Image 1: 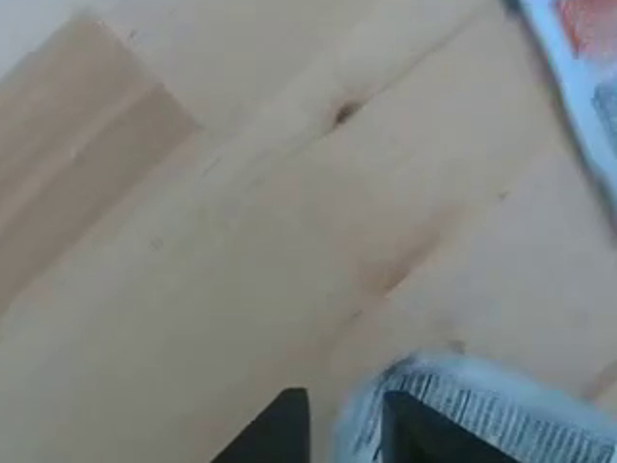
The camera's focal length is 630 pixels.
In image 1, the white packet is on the right.
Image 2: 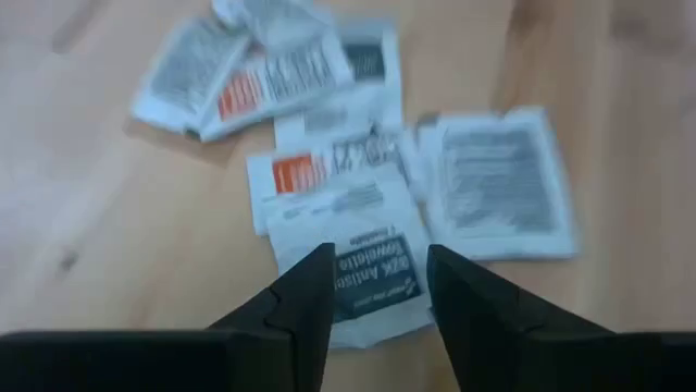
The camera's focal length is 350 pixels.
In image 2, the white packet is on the right.
